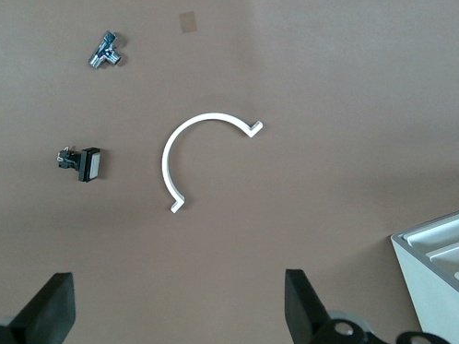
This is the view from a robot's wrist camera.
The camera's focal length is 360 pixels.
How much should the claw move across and up or down to aim at the white curved strip in centimetres?
right 1.6 cm and up 6.9 cm
What forward advance puts the fingertips level with the white curved strip in centimetres?
40.8 cm
